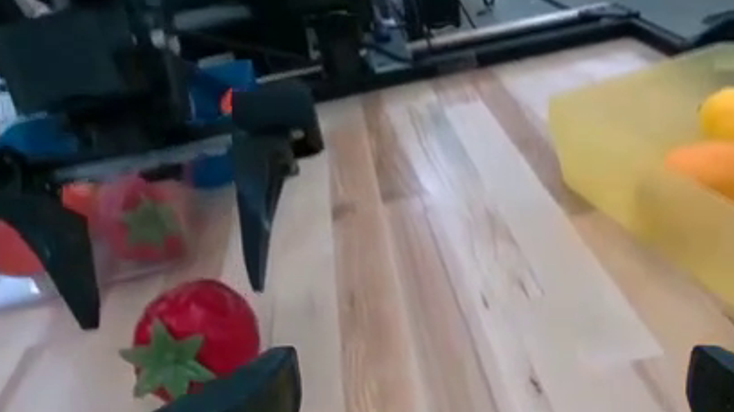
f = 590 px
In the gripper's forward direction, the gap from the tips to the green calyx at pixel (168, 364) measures 16 centimetres.
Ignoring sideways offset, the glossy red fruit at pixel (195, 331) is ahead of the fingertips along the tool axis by 17 centimetres.
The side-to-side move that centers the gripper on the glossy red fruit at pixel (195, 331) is 14 centimetres left.
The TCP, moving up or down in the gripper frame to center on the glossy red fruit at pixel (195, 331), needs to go 8 centimetres down.
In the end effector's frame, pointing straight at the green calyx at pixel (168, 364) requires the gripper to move down.
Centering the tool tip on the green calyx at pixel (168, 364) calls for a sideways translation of 15 centimetres left.
